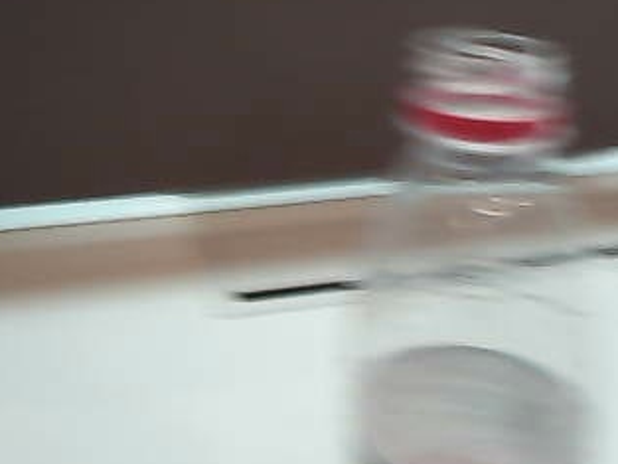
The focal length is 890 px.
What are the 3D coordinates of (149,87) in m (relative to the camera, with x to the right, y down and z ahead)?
(-0.106, -0.095, 0.591)

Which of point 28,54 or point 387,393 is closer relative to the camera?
point 387,393

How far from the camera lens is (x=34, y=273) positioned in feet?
1.890

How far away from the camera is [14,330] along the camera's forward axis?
0.515m

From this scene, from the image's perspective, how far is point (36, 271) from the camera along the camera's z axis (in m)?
0.579

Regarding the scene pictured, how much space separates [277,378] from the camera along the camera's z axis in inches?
18.50

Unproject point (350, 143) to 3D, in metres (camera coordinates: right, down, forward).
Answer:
(0.030, -0.065, 0.649)

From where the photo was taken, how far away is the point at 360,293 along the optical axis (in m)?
0.549

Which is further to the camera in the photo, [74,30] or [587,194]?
[587,194]

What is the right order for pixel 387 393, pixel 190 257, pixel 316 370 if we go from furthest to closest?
pixel 190 257
pixel 316 370
pixel 387 393

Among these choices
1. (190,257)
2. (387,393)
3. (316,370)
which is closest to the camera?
(387,393)

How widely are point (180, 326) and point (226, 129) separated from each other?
163 millimetres

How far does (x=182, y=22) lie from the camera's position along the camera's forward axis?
0.574 meters

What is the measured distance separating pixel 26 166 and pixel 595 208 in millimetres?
405

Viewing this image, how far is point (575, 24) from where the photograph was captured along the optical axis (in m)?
0.643

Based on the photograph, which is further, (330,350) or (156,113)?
(156,113)

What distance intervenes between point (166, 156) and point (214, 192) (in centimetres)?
4.5

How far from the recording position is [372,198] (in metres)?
0.675

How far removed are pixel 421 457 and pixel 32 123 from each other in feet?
1.451

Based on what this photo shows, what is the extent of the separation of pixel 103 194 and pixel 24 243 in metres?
0.062

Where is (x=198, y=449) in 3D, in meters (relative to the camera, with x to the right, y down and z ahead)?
(-0.051, 0.100, 0.421)

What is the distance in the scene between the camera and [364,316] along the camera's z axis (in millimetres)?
525

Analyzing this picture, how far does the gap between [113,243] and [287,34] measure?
184 millimetres
